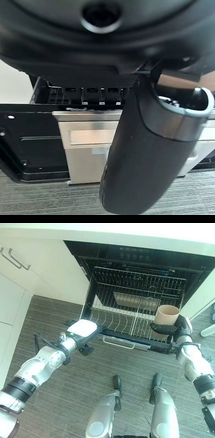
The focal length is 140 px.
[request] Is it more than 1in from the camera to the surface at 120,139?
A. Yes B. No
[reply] A.
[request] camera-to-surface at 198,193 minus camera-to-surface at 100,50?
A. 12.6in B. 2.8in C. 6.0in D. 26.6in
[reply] D.
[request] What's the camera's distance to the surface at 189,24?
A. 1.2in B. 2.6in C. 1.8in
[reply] C.
